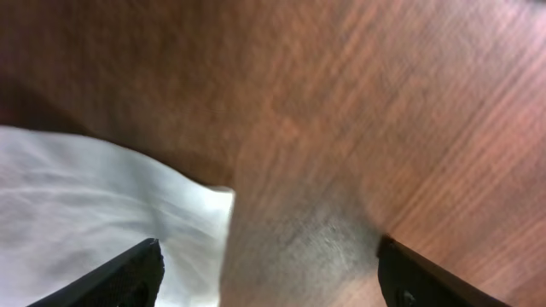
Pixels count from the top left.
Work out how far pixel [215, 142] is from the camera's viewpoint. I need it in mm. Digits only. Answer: 80
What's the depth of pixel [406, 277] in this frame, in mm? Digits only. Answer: 77
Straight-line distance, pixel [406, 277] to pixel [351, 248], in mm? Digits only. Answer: 21
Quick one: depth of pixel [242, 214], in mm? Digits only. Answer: 93
